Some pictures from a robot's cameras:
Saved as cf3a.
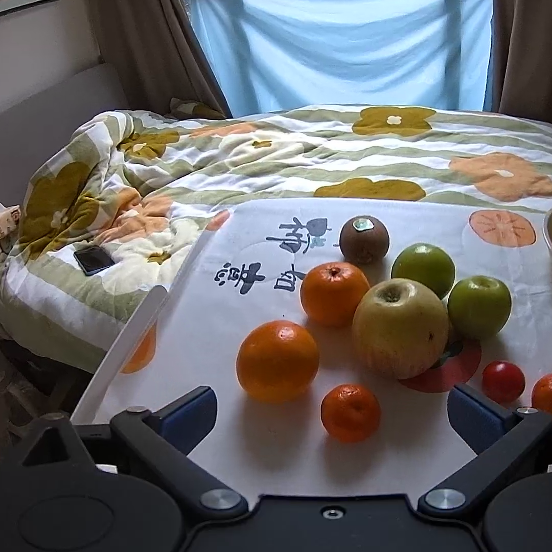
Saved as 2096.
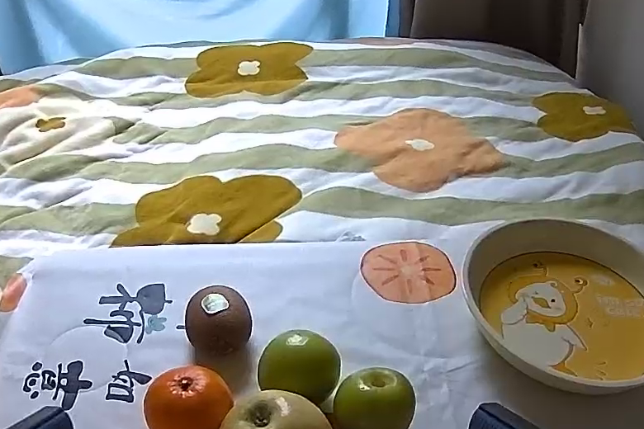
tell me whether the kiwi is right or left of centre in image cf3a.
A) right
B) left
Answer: A
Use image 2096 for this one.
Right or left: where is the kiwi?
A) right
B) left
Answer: B
